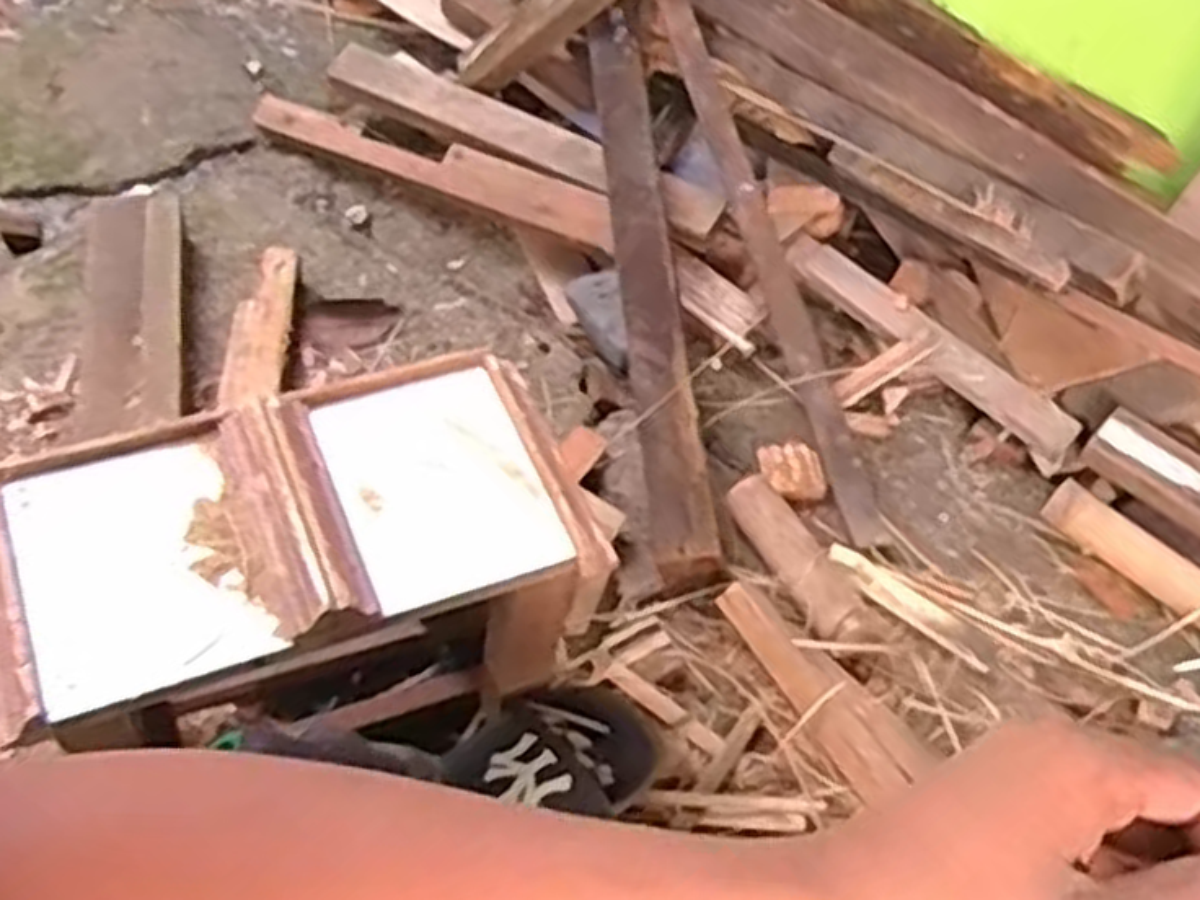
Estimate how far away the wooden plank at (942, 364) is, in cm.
126.2
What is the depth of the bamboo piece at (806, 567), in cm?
107.3
